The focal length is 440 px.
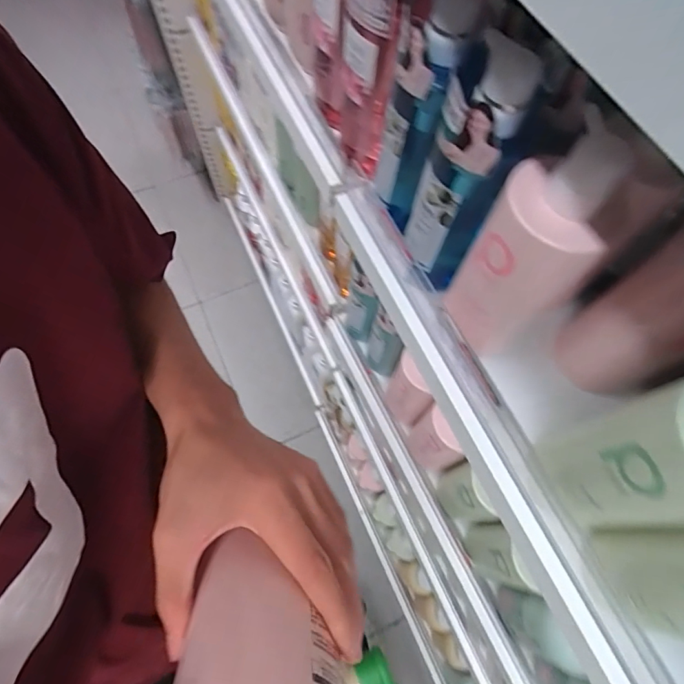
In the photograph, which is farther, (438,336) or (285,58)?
(285,58)

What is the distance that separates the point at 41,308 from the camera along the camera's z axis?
20.9cm

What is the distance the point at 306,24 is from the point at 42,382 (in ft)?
1.58

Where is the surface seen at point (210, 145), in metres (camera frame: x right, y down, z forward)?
(-0.418, -0.625, 1.385)

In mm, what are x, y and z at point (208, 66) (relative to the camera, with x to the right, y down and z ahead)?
(-321, -663, 1052)

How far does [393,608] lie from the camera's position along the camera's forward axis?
1215 millimetres

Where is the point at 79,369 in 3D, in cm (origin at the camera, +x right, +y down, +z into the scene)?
(-14.8, 1.6, 24.7)

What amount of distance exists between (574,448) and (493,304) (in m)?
0.13

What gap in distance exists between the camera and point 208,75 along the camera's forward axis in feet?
3.56

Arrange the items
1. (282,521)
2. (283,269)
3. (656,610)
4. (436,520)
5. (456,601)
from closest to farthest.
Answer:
(282,521) < (656,610) < (436,520) < (456,601) < (283,269)

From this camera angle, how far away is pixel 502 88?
0.28 metres

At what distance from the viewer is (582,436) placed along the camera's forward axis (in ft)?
1.11

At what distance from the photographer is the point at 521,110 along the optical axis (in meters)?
0.28

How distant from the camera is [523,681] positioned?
570 millimetres

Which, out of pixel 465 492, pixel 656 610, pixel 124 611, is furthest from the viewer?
pixel 465 492

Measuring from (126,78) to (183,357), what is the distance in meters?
1.49

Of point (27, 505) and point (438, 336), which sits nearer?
point (27, 505)

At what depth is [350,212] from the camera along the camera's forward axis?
487 mm

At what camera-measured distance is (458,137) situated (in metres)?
0.30

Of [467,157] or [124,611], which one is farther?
[124,611]

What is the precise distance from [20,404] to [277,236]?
1.03 m

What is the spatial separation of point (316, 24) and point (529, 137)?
287 mm

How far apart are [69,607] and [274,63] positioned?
61.2 centimetres
